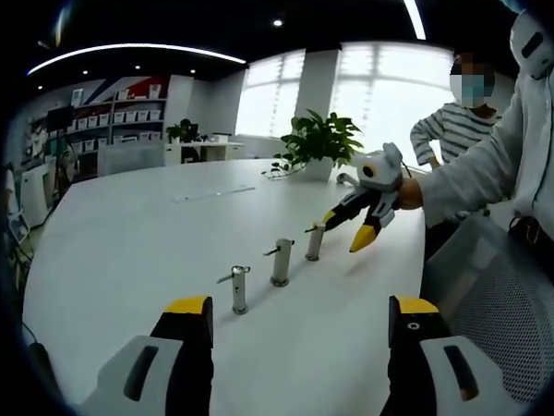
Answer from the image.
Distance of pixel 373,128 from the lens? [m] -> 2.22 m
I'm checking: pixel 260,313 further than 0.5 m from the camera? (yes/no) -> no
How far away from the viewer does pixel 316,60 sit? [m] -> 2.51 m
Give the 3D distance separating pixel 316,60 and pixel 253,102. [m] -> 1.67 m
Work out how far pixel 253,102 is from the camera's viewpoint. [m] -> 3.74 m
